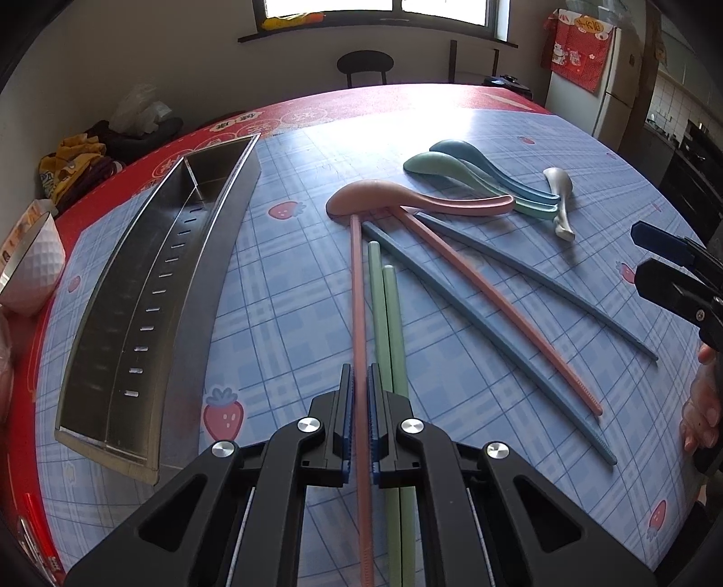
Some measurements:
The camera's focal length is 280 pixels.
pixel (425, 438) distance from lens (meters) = 0.07
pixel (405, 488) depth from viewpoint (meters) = 0.10
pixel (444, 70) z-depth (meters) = 1.05
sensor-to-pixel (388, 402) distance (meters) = 0.09
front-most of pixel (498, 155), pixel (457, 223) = pixel (457, 223)
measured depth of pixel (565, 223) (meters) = 0.18
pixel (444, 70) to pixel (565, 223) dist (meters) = 1.48
